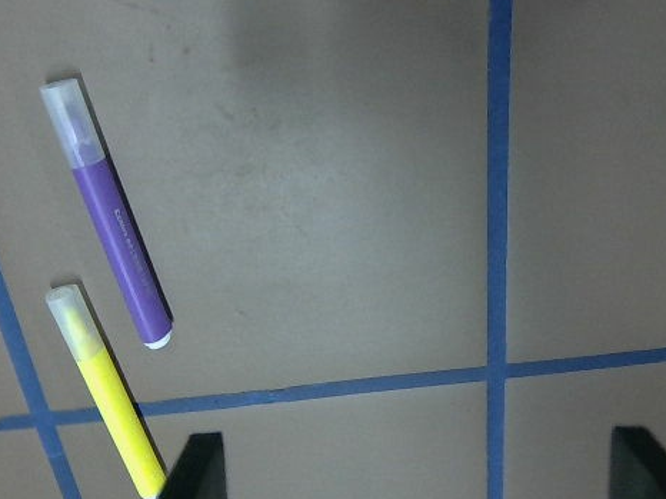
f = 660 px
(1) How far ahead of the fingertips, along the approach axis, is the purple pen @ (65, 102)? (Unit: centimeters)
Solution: about 12.8 centimeters
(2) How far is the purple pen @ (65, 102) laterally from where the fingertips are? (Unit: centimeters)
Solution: 13.8 centimeters left
